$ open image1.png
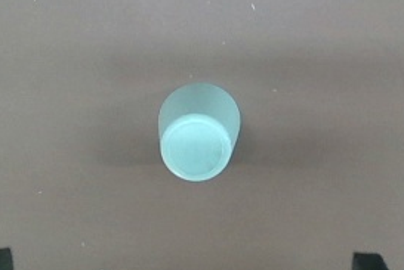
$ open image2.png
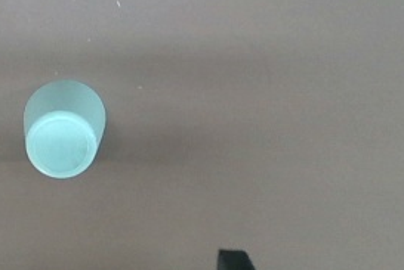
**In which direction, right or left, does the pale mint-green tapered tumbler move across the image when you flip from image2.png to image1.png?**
Right.

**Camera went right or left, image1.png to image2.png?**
Right.

